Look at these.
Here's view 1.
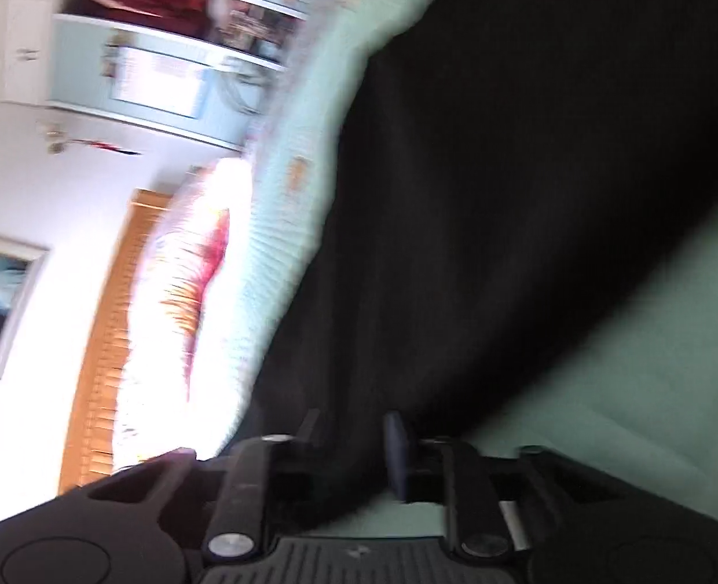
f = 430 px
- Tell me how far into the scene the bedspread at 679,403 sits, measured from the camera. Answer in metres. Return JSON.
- {"result_m": 0.09}
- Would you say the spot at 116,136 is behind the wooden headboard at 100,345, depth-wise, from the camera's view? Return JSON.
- {"result": true}
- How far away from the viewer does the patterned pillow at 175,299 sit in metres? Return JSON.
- {"result_m": 1.43}
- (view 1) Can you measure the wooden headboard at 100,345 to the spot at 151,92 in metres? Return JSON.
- {"result_m": 1.80}
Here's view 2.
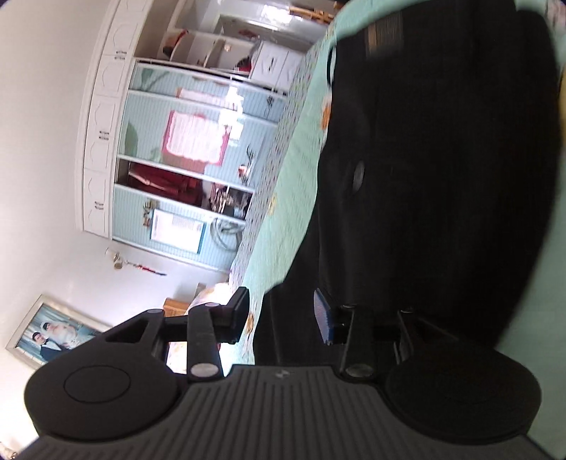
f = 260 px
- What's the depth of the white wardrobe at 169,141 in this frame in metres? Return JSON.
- {"result_m": 2.30}
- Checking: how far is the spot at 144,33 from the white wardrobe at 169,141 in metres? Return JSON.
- {"result_m": 1.20}
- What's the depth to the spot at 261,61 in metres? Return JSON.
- {"result_m": 1.99}
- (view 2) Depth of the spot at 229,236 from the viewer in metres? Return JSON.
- {"result_m": 2.88}
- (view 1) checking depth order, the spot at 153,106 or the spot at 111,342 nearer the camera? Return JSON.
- {"result": "spot at 111,342"}
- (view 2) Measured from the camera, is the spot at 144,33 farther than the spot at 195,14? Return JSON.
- {"result": false}
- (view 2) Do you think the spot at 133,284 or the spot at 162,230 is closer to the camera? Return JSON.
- {"result": "spot at 133,284"}
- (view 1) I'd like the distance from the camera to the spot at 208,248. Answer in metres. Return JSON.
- {"result_m": 1.61}
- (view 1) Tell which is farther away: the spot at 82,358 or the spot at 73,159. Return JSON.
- {"result": "spot at 73,159"}
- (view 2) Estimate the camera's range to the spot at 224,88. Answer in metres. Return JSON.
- {"result_m": 2.12}
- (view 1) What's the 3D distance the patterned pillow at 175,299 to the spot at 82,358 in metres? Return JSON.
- {"result_m": 0.60}
